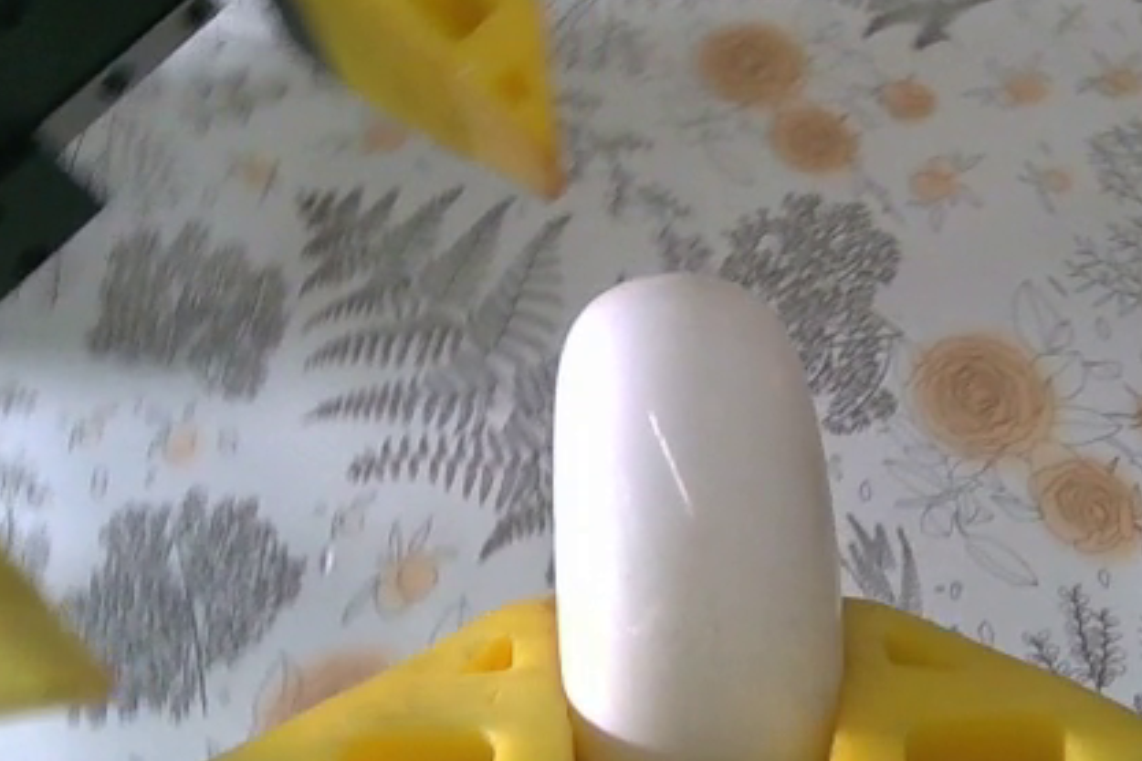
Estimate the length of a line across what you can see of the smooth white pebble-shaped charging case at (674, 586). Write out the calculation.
Actual size ≈ 2.1 cm
Edges: (556, 592), (840, 578)
Apparent size = sqrt((840 - 556)^2 + (592 - 578)^2) = 284 px
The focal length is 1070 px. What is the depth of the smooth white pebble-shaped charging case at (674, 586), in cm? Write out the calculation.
Depth = focal length * actual size / apparent size = 1070 * 2.1 / 284 = 7.9 cm
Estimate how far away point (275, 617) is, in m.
0.27
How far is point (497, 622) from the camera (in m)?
0.09
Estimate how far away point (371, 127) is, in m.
0.37
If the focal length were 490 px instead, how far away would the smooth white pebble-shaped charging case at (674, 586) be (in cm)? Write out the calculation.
Depth = focal length * actual size / apparent size = 490 * 2.1 / 284 = 3.6 cm
